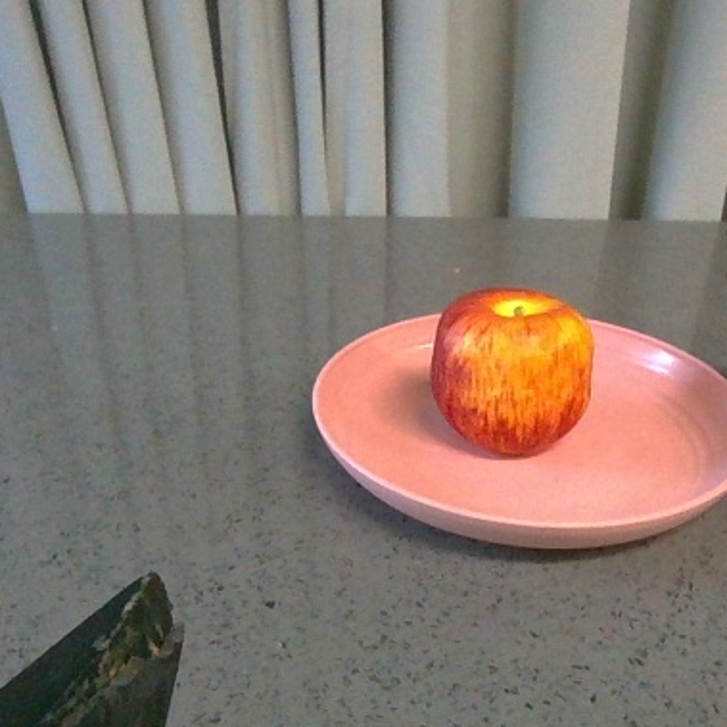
(1) For the plate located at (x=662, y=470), what's the left/right correction for the gripper?
Solution: 0.100 meters right
(2) For the apple, what's the left/right correction for the gripper?
Solution: 0.033 meters right
(3) Forward gap along the gripper's pointing direction between gripper tips and the plate?
Solution: 0.197 meters
(4) Depth of the apple from the viewer?
Solution: 0.306 meters
